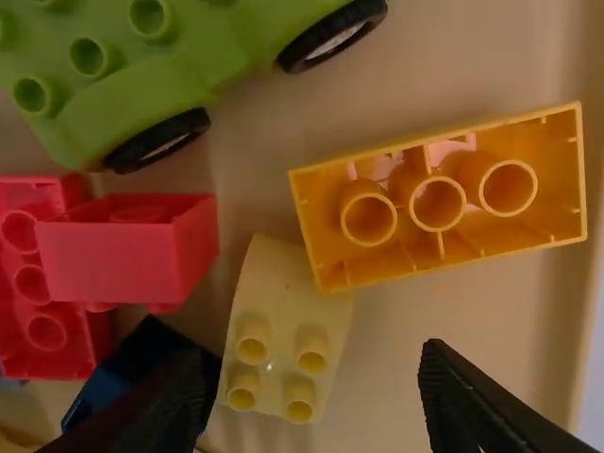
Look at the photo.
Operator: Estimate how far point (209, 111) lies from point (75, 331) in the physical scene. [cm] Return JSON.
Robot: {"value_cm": 7.9}
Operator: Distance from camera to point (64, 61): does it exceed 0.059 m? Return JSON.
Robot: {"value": true}
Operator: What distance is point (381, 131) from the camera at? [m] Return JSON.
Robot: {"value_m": 0.104}
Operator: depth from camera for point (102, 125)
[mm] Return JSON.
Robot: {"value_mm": 78}
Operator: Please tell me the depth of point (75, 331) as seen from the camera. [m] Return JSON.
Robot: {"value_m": 0.113}
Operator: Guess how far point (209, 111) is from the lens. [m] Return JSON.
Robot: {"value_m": 0.105}
